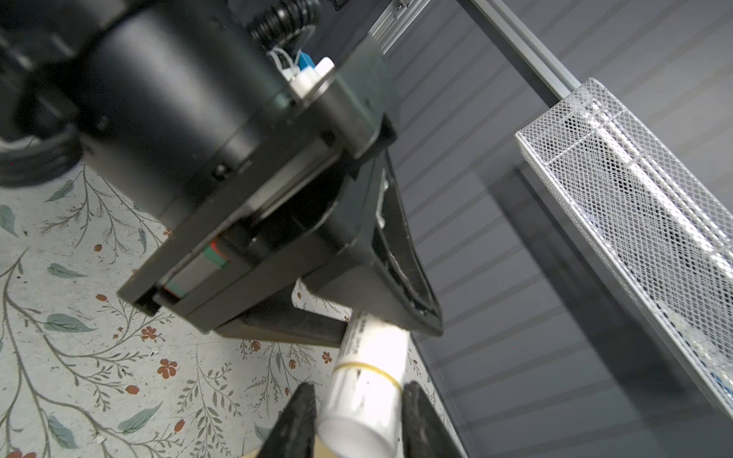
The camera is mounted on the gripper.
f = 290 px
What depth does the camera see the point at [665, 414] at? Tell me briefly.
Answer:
The point at [665, 414] is at a depth of 41.1cm.
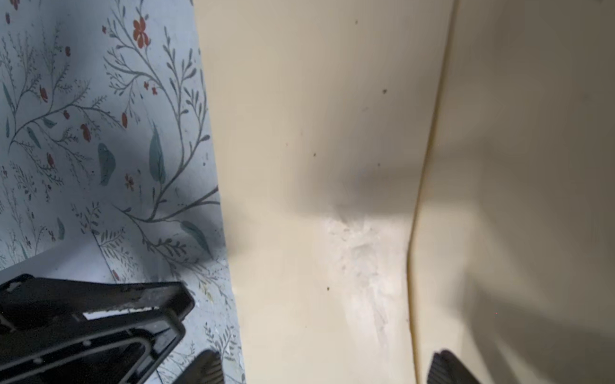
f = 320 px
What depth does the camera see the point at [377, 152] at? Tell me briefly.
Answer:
The point at [377, 152] is at a depth of 10.5cm.
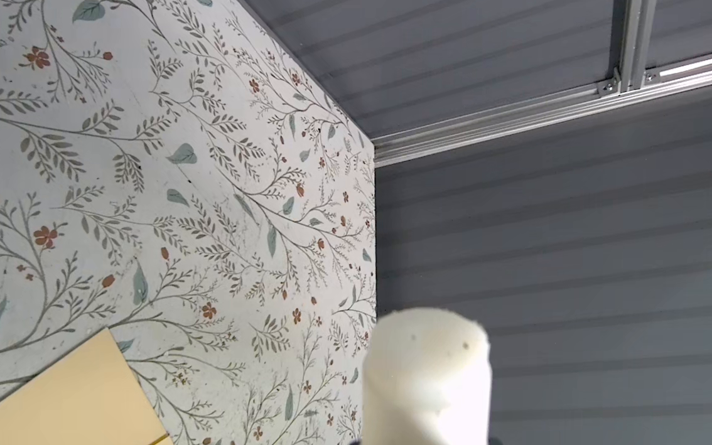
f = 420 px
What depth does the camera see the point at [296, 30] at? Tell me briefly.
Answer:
The point at [296, 30] is at a depth of 59.8cm.
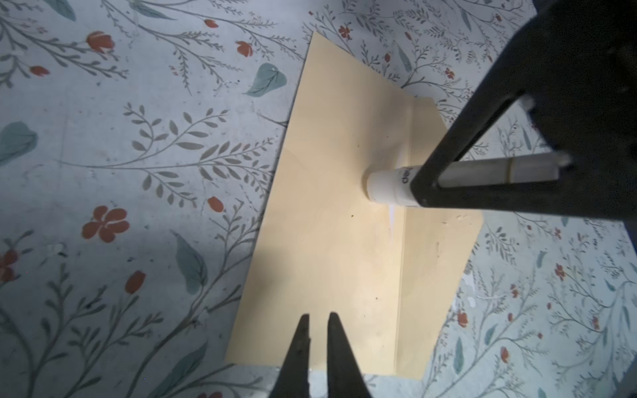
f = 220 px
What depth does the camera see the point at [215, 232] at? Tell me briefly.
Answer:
The point at [215, 232] is at a depth of 12.4cm.
